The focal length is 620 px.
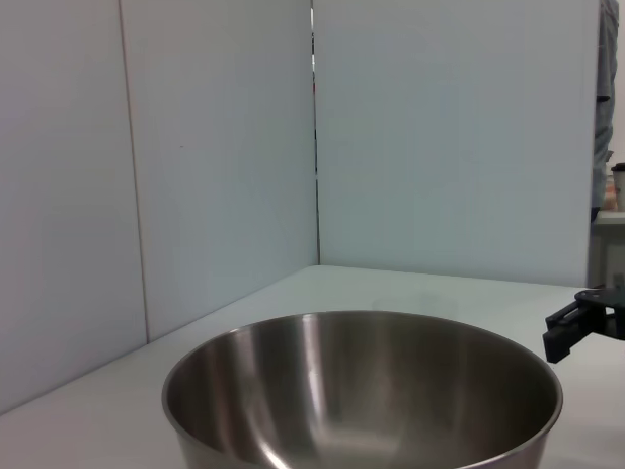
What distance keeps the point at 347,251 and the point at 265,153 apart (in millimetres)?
228

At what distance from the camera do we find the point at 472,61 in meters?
0.84

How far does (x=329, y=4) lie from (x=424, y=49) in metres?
0.16

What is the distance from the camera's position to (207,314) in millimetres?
750

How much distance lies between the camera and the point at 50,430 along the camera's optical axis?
0.48 m

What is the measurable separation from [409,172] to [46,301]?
1.785 feet

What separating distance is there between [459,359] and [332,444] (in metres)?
0.11

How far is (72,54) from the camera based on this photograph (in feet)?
1.80

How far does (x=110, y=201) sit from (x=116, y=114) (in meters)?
0.08

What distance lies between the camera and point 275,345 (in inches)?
17.20

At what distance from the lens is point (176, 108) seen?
0.68m

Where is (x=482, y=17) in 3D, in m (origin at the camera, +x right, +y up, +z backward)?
(0.223, 0.285, -0.820)

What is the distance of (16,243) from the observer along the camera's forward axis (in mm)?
513

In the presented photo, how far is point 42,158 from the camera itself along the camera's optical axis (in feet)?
1.74

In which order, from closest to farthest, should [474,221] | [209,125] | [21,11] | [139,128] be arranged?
[21,11]
[139,128]
[209,125]
[474,221]

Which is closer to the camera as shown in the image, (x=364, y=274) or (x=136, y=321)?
(x=136, y=321)

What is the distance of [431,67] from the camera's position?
864 mm

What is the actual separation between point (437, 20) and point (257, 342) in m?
0.59

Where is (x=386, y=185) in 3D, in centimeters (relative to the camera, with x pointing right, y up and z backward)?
(11.1, 7.3, -92.8)

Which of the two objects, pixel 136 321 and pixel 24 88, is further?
pixel 136 321

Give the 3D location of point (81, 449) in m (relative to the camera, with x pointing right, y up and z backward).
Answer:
(-0.169, -0.158, -0.455)

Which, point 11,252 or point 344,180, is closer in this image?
point 11,252

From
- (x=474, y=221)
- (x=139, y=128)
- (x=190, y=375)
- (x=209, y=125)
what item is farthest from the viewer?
(x=474, y=221)
